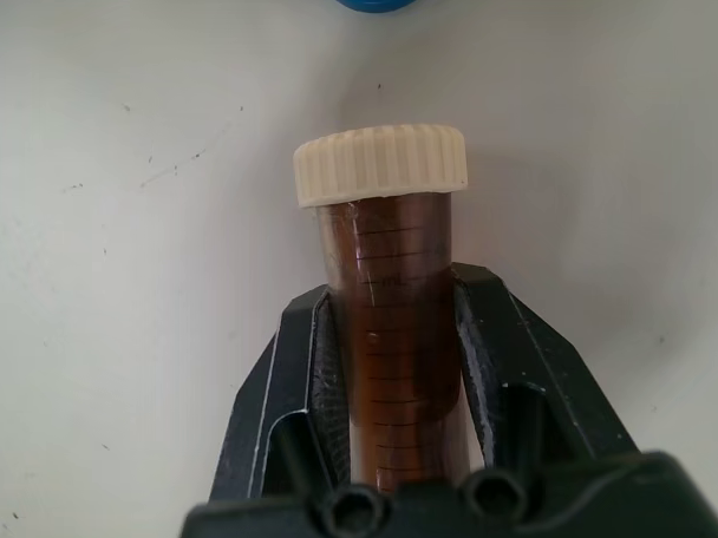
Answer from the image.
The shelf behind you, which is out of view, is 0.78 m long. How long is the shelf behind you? The shelf behind me is 0.78 m long.
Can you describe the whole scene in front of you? My two black gripper fingers are on either side of a clear tube with a cream ribbed cap and reddish-brown contents. The surface behind it is pale and marked with small dark specks and scratches. Part of a blue object shows at the top edge.
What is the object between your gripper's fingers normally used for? Holding liquid samples
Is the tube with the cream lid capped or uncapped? Capped
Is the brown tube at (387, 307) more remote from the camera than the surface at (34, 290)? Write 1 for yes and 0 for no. 0
